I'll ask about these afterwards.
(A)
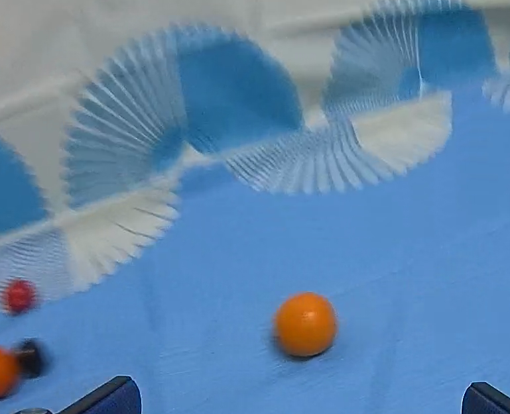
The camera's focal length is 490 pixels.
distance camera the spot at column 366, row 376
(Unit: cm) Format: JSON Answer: {"value_cm": 26.4}
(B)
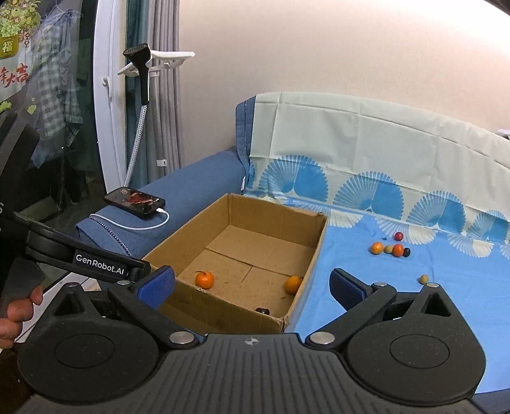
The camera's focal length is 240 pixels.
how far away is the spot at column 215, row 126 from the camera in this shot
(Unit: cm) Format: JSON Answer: {"value_cm": 115.3}
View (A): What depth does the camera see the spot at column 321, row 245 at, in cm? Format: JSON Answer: {"value_cm": 37.7}
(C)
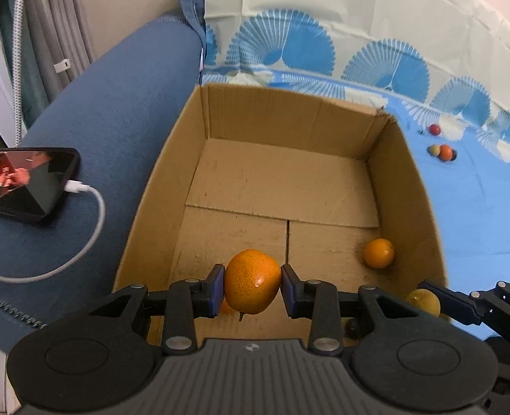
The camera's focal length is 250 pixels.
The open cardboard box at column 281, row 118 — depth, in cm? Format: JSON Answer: {"value_cm": 35.0}
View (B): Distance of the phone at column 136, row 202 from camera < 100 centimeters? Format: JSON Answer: {"value": true}
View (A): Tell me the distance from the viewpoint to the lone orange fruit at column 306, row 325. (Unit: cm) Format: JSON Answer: {"value_cm": 27.8}
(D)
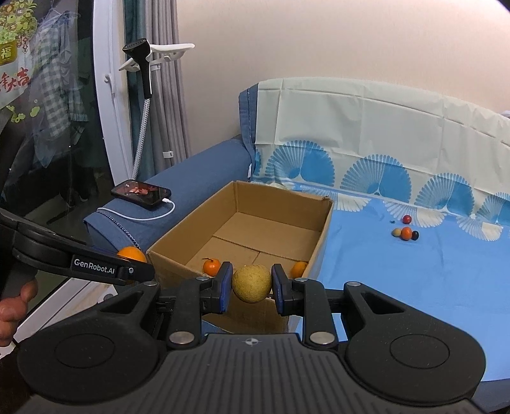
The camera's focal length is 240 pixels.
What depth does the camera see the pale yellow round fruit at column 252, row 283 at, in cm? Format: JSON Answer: {"value_cm": 12.1}
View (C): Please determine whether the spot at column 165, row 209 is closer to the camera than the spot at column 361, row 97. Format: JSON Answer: {"value": true}
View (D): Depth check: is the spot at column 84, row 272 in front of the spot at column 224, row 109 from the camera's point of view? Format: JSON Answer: {"value": true}
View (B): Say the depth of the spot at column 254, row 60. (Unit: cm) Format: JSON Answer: {"value_cm": 92.9}
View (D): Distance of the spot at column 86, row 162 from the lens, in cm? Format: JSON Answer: {"value_cm": 139.3}
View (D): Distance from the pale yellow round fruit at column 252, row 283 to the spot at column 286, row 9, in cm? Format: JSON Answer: {"value_cm": 112.3}
